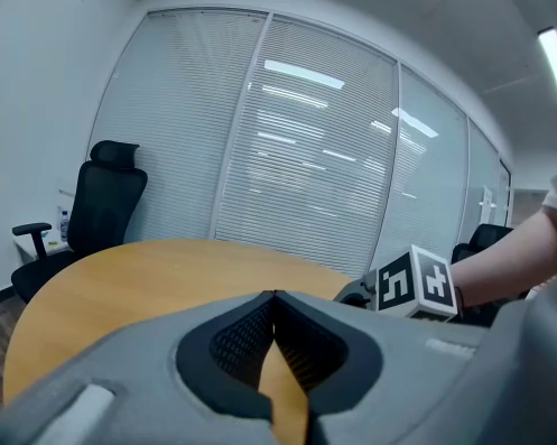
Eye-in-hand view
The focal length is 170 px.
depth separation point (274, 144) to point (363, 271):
0.218 metres
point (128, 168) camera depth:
0.760 metres
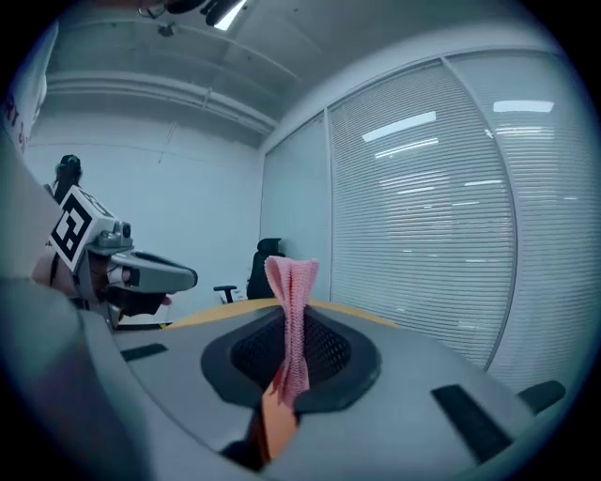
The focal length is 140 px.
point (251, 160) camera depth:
2.020 metres
